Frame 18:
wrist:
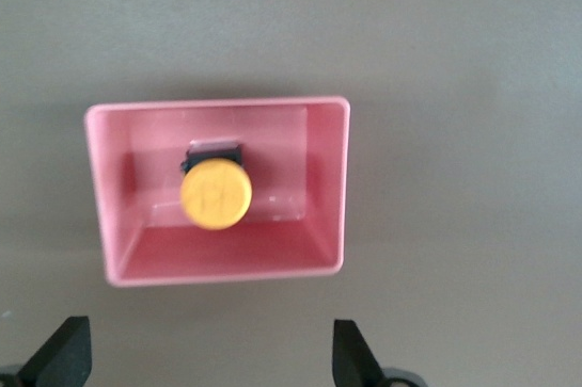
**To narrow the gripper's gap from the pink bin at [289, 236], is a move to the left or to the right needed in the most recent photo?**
right

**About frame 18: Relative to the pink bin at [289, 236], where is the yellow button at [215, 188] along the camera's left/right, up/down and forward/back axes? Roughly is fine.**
left by 5 centimeters, up by 4 centimeters and back by 7 centimeters

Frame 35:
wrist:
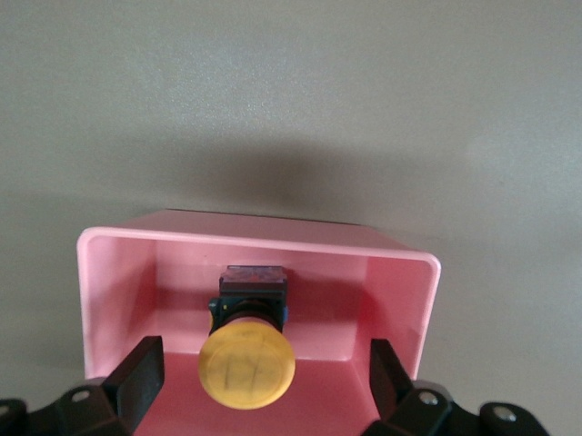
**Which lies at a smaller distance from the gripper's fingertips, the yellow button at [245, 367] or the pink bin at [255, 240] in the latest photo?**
the yellow button

